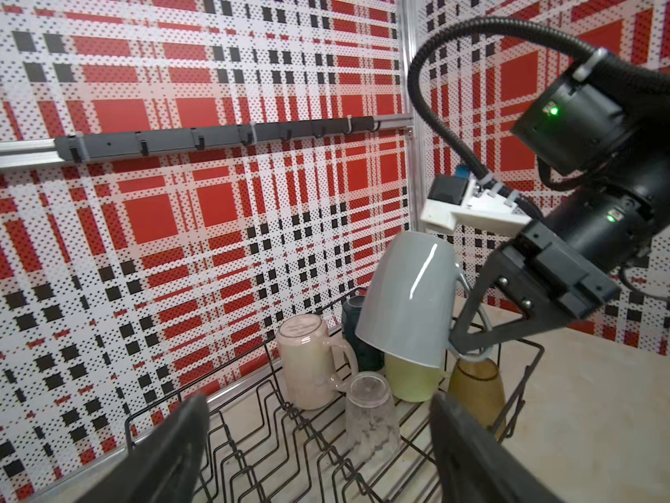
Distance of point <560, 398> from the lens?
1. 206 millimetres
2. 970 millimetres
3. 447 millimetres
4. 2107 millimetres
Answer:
3.
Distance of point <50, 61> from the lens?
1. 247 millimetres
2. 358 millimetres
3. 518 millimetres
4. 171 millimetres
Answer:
2.
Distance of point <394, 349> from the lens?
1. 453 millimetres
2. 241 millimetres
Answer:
2.
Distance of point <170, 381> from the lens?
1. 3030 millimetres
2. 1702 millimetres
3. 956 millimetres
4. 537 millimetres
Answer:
4.
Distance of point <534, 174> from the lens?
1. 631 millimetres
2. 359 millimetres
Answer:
1.
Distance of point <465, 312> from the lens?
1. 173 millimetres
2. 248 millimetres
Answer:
2.
